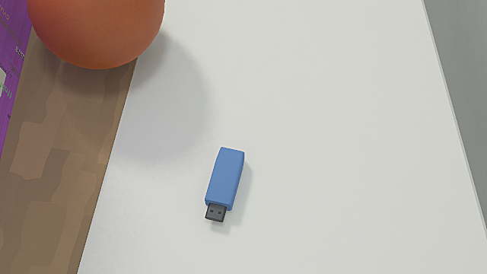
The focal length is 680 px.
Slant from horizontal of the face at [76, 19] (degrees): 50
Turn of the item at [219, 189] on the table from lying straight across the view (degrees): 76
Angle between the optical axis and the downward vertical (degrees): 28
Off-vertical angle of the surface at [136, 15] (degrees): 26
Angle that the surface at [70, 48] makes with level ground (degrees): 80
